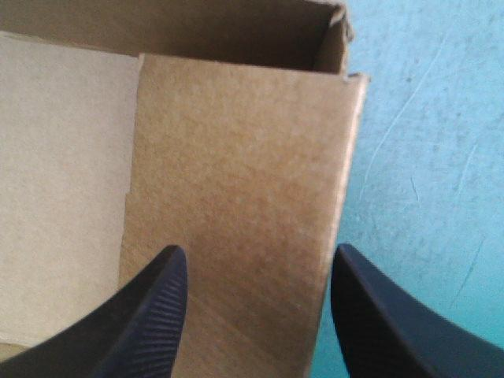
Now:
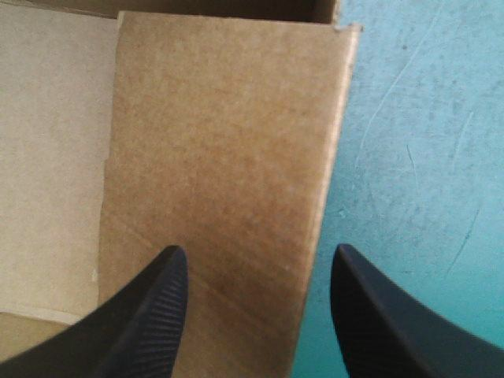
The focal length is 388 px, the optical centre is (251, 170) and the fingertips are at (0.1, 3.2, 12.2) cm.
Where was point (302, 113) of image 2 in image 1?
[313, 159]
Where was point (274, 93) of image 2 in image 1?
[286, 138]
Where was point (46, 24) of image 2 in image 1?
[55, 59]
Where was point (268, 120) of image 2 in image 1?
[280, 164]
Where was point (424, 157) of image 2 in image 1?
[429, 189]
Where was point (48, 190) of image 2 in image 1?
[57, 222]
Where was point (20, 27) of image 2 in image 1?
[29, 62]
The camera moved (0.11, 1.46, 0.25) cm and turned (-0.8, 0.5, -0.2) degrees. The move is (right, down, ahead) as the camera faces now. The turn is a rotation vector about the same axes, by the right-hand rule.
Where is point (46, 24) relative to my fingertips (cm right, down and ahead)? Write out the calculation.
Same point in image 1: (55, 59)
Lens distortion: small
Corrected for the turn = (55, 59) rotated by (0.8, -0.5, 0.2) degrees = (50, 52)
Disparity in y = 52 - 24 = 28 px
Pixels from centre = 52 - 170 = -118 px
Depth = (focal length * move down - pixels from centre * move ahead) / disparity = (388 * 1.46 - (-118) * 0.25) / 28 = (566.48 - (-29.5)) / 28 = 595.98 / 28 = 21.3 cm
Right of the camera: about -11.1 cm
Down from the camera: about -8.0 cm
From the fingertips = (right, down, depth) - fingertips = (-11.1, -8.0, 21.3) - (0.1, 3.2, 12.2) = (-11.2, -11.2, 9.1) cm
Between the fingers? no
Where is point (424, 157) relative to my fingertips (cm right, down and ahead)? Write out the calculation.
Same point in image 1: (429, 189)
Lens distortion: small
Corrected for the turn = (429, 189) rotated by (0.8, -0.5, 0.2) degrees = (425, 184)
Disparity in y = 184 - 157 = 27 px
Pixels from centre = 184 - 170 = 14 px
Depth = (focal length * move down - pixels from centre * move ahead) / disparity = (388 * 1.46 - 14 * 0.25) / 27 = (566.48 - 3.5) / 27 = 562.98 / 27 = 20.9 cm
Right of the camera = (x - centre x) * depth / focal length = (424 - 251) * 20.9 / 388 = 9.3 cm
Down from the camera = (y - centre y) * depth / focal length = (157 - 170) * 20.9 / 388 = -0.7 cm
From the fingertips = (right, down, depth) - fingertips = (9.3, -0.7, 20.9) - (0.1, 3.2, 12.2) = (9.2, -3.9, 8.7) cm
Between the fingers? no
